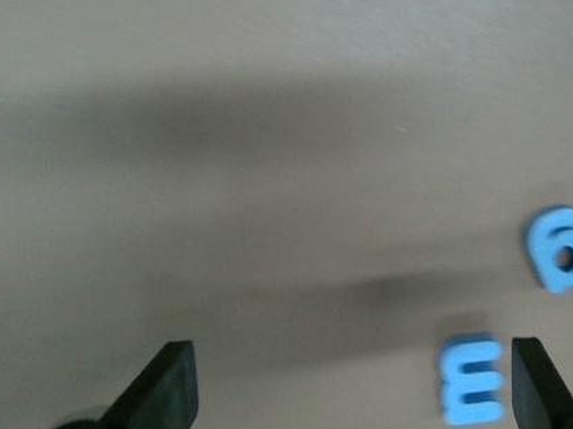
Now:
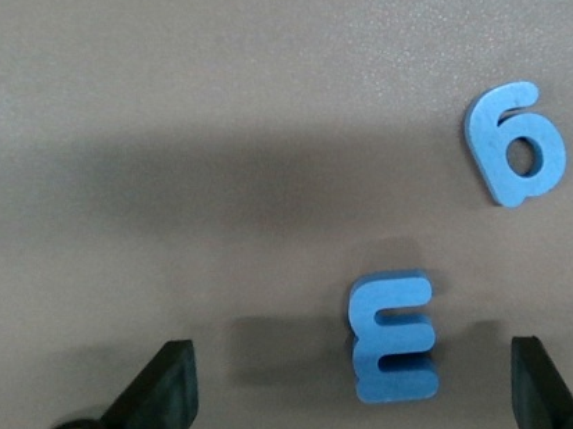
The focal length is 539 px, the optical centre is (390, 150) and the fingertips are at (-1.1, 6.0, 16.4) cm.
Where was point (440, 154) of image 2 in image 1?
[506, 252]
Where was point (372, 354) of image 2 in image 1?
[456, 393]
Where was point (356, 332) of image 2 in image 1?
[445, 378]
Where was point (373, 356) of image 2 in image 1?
[457, 394]
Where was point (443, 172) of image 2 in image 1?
[508, 266]
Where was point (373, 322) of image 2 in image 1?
[458, 372]
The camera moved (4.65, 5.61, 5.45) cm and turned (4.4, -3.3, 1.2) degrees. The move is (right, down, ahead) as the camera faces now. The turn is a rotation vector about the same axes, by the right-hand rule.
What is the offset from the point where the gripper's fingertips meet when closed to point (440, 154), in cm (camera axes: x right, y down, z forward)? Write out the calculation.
Same point in image 1: (506, 252)
Lens distortion: small
With the camera's turn undone = (506, 252) rotated by (-4.4, 3.3, -1.2) degrees = (544, 295)
Disparity in y = 295 - 154 = 141 px
Pixels from centre = 295 - 150 = 145 px
Depth = (focal length * move down - pixels from centre * move ahead) / disparity = (539 * 5.61 - 145 * 5.45) / 141 = (3023.79 - 790.25) / 141 = 2233.54 / 141 = 15.8 cm
Right of the camera = (x - centre x) * depth / focal length = (440 - 390) * 15.8 / 539 = 1.5 cm
Down from the camera = (y - centre y) * depth / focal length = (154 - 150) * 15.8 / 539 = 0.1 cm
From the fingertips = (right, down, depth) - fingertips = (1.5, 0.1, 15.8) - (-1.1, 6.0, 16.4) = (2.6, -5.9, -0.6) cm
Between the fingers? no
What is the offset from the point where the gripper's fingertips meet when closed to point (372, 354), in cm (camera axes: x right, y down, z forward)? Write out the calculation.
Same point in image 1: (456, 393)
Lens distortion: small
With the camera's turn undone = (456, 393) rotated by (-4.4, 3.3, -1.2) degrees = (497, 445)
Disparity in x = 497 - 372 = 125 px
Pixels from centre = 497 - 390 = 107 px
Depth = (focal length * move right - pixels from centre * move ahead) / disparity = (539 * 4.65 - 107 * 5.45) / 125 = (2506.35 - 583.15) / 125 = 1923.2 / 125 = 15.4 cm
Right of the camera = (x - centre x) * depth / focal length = (372 - 390) * 15.4 / 539 = -0.5 cm
Down from the camera = (y - centre y) * depth / focal length = (354 - 150) * 15.4 / 539 = 5.8 cm
From the fingertips = (right, down, depth) - fingertips = (-0.5, 5.8, 15.4) - (-1.1, 6.0, 16.4) = (0.6, -0.2, -1.0) cm
Between the fingers? yes
